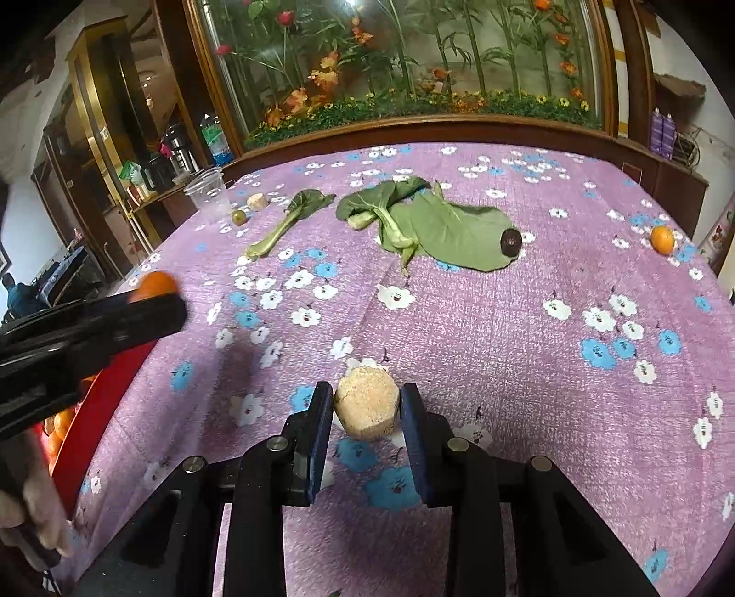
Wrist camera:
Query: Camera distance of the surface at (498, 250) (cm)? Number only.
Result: 21.0
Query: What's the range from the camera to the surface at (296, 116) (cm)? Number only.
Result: 103.7
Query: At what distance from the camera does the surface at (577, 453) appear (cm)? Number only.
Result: 9.7
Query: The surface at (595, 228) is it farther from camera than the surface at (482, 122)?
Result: No.
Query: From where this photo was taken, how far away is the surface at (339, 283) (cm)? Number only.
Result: 22.3
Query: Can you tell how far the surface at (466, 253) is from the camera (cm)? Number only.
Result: 21.4
